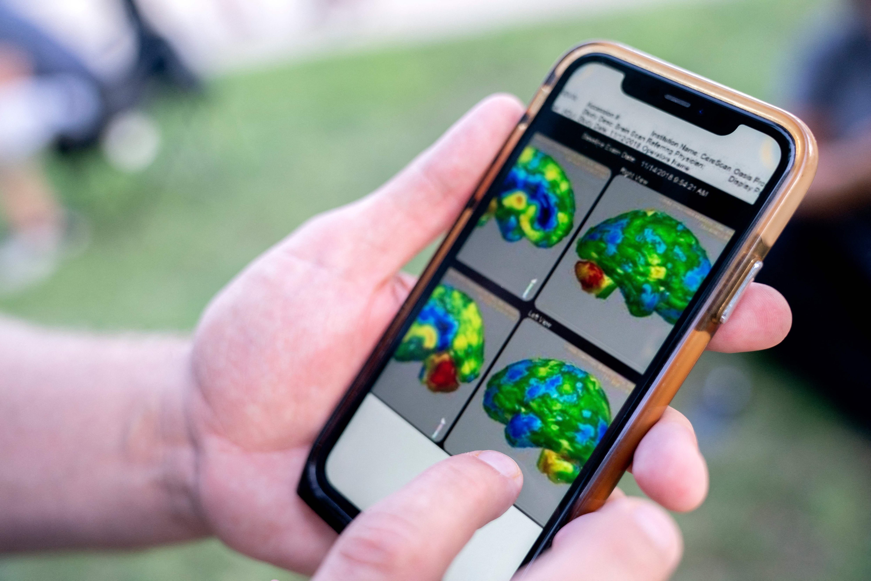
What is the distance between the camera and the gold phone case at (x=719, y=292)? About 8.3 in
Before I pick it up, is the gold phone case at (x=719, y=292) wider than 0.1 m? No
